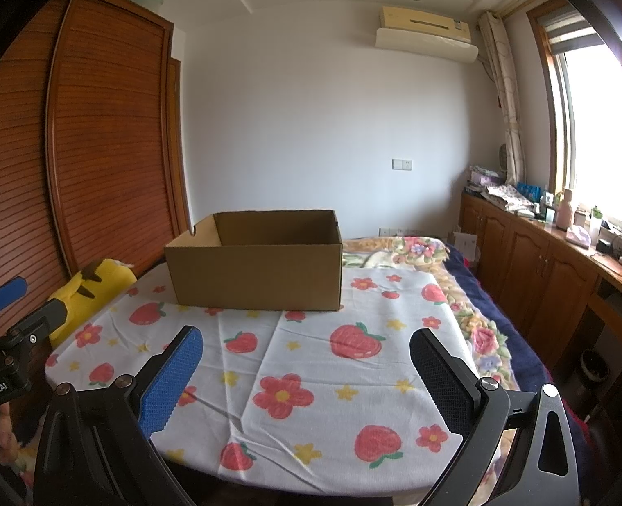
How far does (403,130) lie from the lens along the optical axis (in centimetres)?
178.0

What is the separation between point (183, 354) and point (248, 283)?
12.58 inches

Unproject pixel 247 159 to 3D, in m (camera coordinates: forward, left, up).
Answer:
(2.003, 0.538, 0.794)

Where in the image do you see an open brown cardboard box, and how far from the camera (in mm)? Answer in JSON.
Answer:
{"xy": [258, 267], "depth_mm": 384}

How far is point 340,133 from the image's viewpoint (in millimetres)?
1851

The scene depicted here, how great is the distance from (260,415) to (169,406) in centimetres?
20.6

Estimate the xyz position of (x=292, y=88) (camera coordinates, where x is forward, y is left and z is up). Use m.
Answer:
(1.735, 0.143, 1.330)

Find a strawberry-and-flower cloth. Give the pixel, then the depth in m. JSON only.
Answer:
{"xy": [313, 353], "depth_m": 0.326}

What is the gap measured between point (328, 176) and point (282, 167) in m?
0.386

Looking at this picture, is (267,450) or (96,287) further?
(96,287)

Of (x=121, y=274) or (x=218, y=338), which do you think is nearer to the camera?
(x=218, y=338)

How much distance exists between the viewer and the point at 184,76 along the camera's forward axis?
1.709m

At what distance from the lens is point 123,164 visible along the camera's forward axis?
789mm

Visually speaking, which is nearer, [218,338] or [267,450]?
[267,450]

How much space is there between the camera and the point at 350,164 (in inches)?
76.47

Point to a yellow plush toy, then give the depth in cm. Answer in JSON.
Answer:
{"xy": [92, 287], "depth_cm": 54.2}

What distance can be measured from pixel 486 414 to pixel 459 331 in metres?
0.365

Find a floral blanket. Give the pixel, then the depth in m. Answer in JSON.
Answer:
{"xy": [469, 312], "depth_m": 0.761}

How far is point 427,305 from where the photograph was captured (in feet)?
1.365

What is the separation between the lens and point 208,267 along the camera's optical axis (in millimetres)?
387

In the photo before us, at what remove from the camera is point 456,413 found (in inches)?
2.40
